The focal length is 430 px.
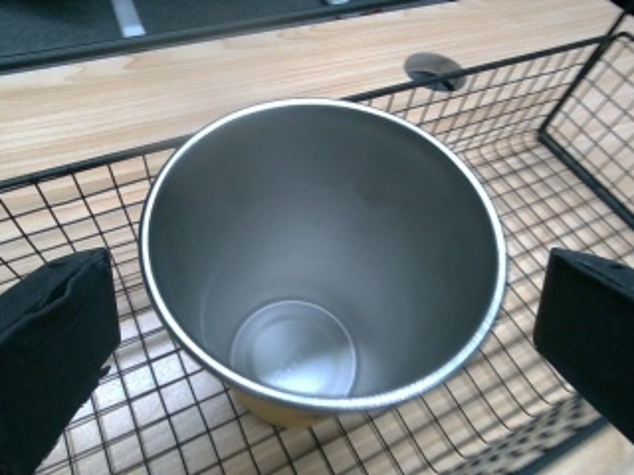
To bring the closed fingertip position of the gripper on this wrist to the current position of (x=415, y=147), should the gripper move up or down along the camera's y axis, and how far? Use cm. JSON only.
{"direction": "up", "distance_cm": 3.3}

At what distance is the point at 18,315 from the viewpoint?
0.188ft

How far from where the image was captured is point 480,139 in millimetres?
303

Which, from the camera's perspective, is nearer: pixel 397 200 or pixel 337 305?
pixel 397 200

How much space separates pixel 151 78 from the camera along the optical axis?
290mm

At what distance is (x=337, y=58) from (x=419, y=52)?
7.0cm

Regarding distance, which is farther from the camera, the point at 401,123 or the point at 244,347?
the point at 244,347

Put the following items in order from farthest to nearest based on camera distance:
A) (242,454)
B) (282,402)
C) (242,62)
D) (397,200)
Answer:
(242,62)
(242,454)
(397,200)
(282,402)

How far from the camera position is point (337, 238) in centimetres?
16.6

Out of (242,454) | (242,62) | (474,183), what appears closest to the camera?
(474,183)

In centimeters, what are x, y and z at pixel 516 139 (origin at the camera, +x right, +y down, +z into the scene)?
(13.8, -6.8, 31.0)

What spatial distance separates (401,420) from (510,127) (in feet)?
0.74

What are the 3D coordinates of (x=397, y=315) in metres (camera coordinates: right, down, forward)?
(0.028, 0.028, 0.155)

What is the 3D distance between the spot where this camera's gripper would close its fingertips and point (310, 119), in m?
0.04

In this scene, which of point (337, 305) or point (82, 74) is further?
point (82, 74)

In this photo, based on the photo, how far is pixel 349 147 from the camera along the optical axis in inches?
5.28

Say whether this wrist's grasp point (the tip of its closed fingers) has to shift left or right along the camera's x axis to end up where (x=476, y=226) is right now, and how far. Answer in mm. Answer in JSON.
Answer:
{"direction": "right", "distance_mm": 40}

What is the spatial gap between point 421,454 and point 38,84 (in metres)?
0.31

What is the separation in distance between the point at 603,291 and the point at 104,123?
0.892 ft

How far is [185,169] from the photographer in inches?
4.42

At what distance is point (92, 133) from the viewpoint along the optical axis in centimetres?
25.4

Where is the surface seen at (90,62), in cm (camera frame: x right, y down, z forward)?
(-16.0, -12.4, 29.0)

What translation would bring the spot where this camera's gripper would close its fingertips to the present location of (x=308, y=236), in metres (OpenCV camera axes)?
(-0.004, -0.008, 0.054)

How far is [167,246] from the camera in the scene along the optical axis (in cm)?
10.8

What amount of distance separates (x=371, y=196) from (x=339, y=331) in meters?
0.08

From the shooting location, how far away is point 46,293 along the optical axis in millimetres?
63

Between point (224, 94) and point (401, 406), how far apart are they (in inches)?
8.81
